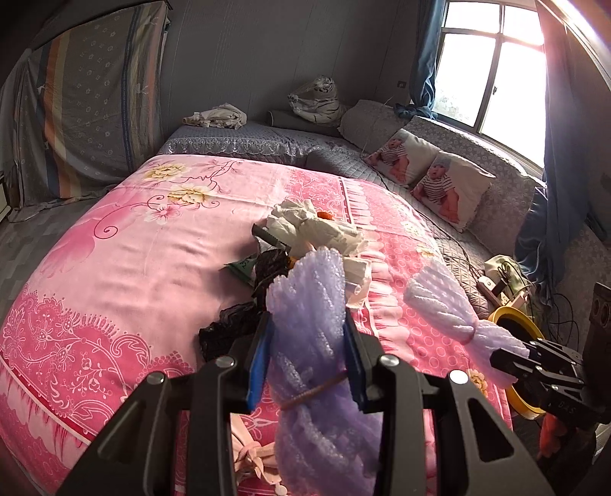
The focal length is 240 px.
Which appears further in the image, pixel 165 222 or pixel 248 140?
pixel 248 140

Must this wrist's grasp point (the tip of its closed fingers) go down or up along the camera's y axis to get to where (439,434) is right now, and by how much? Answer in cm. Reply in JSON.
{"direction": "down", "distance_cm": 2.4}

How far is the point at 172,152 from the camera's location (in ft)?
3.746

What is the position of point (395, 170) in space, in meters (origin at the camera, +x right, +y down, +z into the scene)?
(0.537, -0.532, 1.258)

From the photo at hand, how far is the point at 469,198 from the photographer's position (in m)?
0.935

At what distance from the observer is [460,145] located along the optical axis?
1.107 metres

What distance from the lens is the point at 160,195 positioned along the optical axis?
1.227ft

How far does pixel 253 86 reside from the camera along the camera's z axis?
1.732m

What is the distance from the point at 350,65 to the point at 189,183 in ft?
8.115

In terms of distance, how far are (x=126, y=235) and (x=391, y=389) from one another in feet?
1.232

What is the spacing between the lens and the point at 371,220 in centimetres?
45.4

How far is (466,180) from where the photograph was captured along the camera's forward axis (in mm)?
937

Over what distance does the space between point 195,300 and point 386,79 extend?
2.819 metres

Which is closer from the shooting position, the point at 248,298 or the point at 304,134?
the point at 248,298

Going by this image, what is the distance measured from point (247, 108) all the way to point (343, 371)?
238.1 centimetres

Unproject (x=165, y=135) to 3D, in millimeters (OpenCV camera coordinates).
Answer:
(-1287, -1142, 1650)

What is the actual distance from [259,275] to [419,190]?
119.4 centimetres

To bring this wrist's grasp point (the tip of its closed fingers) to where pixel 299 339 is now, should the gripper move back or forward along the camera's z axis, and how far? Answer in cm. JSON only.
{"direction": "back", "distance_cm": 3.0}

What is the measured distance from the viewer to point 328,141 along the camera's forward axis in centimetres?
174.8

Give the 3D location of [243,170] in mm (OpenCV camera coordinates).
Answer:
(-146, -210, 511)

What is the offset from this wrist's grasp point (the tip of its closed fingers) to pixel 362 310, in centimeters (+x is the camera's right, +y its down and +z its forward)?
(6.9, 2.8, 14.5)

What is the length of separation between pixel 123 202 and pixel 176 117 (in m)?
1.988

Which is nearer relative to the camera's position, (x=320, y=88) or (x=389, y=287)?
(x=389, y=287)

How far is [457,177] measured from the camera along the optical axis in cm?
97.0

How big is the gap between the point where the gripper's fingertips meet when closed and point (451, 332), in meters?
0.124

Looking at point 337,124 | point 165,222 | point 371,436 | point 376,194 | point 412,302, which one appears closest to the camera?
point 371,436

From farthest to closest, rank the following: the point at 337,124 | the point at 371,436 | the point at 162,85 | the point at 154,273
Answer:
1. the point at 337,124
2. the point at 162,85
3. the point at 154,273
4. the point at 371,436
